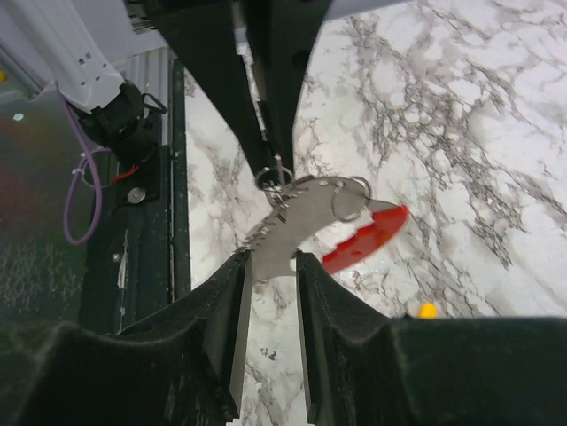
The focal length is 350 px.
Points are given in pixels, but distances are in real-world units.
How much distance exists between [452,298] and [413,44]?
455mm

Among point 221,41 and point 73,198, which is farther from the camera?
point 73,198

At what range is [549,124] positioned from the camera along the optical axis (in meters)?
0.482

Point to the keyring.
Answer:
(306,223)

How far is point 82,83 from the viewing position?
424mm

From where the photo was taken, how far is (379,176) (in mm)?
487

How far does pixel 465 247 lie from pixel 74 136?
674 millimetres

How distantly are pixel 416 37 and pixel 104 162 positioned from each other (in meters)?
0.593

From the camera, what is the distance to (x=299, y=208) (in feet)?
0.562

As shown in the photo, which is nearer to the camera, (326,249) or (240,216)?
(326,249)

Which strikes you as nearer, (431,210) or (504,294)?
(504,294)

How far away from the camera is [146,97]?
652 millimetres

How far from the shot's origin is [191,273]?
1.514 feet

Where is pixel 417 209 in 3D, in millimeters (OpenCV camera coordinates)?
(172, -8, 453)

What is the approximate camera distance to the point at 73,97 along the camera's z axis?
1.415ft

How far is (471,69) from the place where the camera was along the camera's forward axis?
55.8 cm

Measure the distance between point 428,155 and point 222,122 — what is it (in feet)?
1.100

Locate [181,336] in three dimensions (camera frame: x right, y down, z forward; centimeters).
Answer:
(-1.9, 2.2, 6.3)
